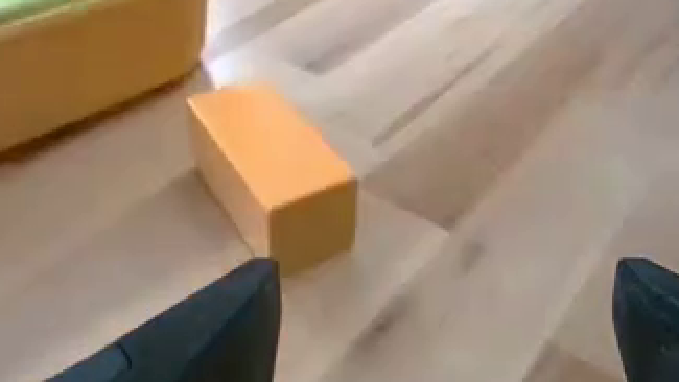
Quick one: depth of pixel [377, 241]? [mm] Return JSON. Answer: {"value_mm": 218}
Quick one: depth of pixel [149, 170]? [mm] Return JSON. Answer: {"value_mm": 243}
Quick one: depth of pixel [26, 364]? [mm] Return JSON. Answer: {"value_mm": 185}
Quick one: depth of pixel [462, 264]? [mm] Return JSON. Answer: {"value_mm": 211}
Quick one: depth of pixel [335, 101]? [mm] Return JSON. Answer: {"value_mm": 274}
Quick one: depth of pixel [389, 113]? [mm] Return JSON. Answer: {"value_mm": 268}
